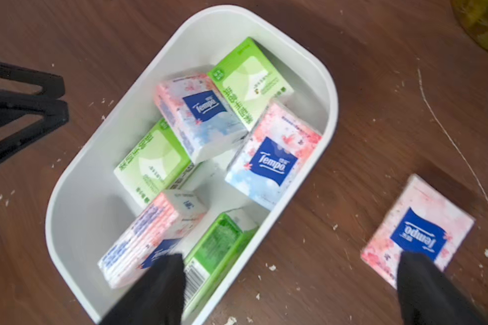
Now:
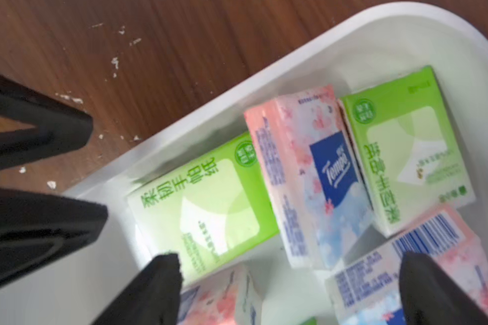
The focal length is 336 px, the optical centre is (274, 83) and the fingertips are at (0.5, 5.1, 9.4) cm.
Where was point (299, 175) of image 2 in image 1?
[176, 111]
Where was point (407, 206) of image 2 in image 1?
[255, 111]
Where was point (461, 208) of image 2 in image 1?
[283, 98]
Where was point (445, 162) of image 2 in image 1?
[269, 79]
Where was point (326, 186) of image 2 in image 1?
[196, 113]
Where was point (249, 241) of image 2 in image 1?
[178, 166]
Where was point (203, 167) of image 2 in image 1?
[146, 139]
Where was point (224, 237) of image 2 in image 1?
[163, 169]
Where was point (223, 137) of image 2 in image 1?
[154, 123]
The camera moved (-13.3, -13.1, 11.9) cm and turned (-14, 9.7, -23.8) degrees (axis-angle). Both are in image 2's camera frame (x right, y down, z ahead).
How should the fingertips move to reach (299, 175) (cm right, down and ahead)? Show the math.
Same point in image 1: (176, 111)
Lens distortion: small
With the camera's turn undone = (176, 111) rotated by (14, -9.7, 23.8) degrees = (123, -29)
Disparity in y = -29 - 175 = -204 px
Pixels from centre = -29 - 83 = -112 px
Depth = (focal length · move down - pixels from centre · move ahead) / disparity = (336 · (-13.1) - (-112) · 11.9) / (-204) = (-4401.6 - (-1332.8)) / (-204) = -3068.8 / (-204) = 15.0 cm
Right of the camera ≈ 1.1 cm
Down from the camera ≈ 3.8 cm
Offset = (right, down, depth) - fingertips = (1.1, 3.8, 15.0) - (0.5, 5.1, 9.4) = (0.6, -1.3, 5.6) cm
Between the fingers? no
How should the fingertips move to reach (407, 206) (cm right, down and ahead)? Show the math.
Same point in image 1: (255, 111)
Lens distortion: small
With the camera's turn undone = (255, 111) rotated by (14, -9.7, 23.8) degrees = (205, 8)
Disparity in x = 205 - 407 = -202 px
Pixels from centre = 205 - 274 = -69 px
Depth = (focal length · move right - pixels from centre · move ahead) / disparity = (336 · (-13.3) - (-69) · 11.9) / (-202) = (-4468.8 - (-821.1)) / (-202) = -3647.7 / (-202) = 18.1 cm
Right of the camera ≈ 7.1 cm
Down from the camera ≈ 6.2 cm
Offset = (right, down, depth) - fingertips = (7.1, 6.2, 18.1) - (0.5, 5.1, 9.4) = (6.6, 1.1, 8.7) cm
Between the fingers? no
